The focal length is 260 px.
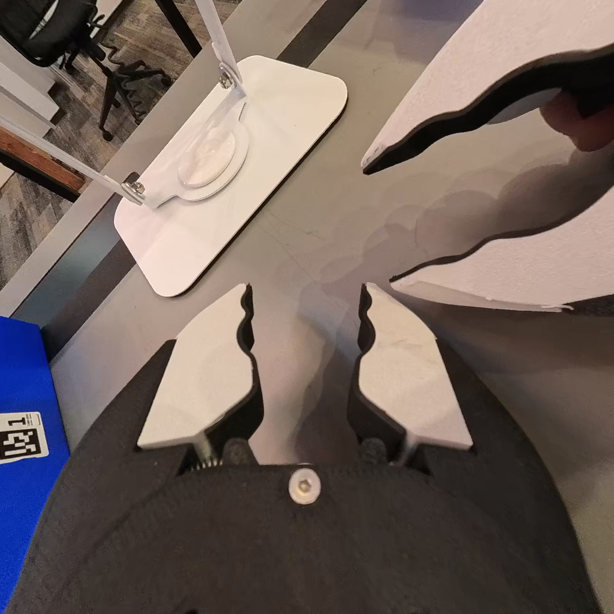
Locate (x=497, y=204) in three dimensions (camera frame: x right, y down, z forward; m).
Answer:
(0.101, -0.055, 0.137)

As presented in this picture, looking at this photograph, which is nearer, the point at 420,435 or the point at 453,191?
the point at 420,435

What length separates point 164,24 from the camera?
2.298 metres

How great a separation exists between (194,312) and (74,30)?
239.1 cm

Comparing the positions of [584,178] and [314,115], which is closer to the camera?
[584,178]

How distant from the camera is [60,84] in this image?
2.809 m

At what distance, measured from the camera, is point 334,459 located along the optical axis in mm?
133

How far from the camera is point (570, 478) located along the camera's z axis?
0.325 ft

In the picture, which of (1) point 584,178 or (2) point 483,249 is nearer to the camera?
(2) point 483,249

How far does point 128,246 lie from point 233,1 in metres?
2.799

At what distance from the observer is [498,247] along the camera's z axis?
0.077 meters

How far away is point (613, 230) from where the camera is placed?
0.200 feet

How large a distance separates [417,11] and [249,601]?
0.326 meters

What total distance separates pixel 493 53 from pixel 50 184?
191.6cm

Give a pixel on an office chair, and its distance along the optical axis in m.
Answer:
(50,36), 1.492 m

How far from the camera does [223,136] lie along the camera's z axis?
0.228 meters

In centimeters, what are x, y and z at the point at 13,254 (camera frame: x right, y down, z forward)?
(-241.2, -43.5, 211.5)

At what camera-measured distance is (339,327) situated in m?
0.152
